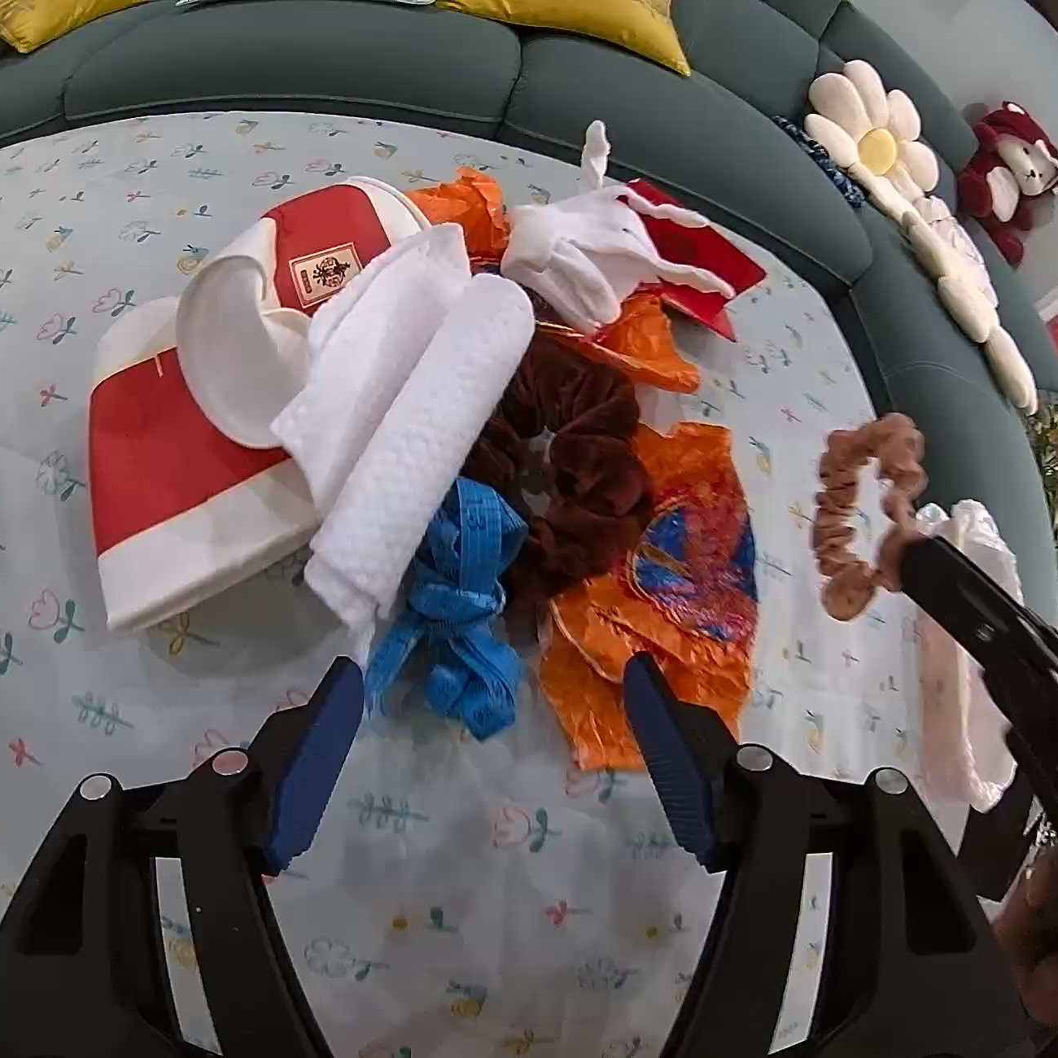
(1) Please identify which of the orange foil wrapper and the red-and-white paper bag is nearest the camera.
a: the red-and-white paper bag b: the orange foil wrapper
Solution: a: the red-and-white paper bag
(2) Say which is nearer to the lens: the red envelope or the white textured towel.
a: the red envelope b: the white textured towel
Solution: b: the white textured towel
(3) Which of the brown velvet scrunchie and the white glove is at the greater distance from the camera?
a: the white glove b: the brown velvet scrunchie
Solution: a: the white glove
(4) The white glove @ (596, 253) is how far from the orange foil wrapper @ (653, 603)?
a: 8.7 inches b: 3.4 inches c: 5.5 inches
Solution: c: 5.5 inches
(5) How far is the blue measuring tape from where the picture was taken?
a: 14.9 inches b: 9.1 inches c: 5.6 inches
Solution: c: 5.6 inches
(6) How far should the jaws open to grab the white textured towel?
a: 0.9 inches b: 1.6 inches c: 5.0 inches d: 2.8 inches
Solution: a: 0.9 inches
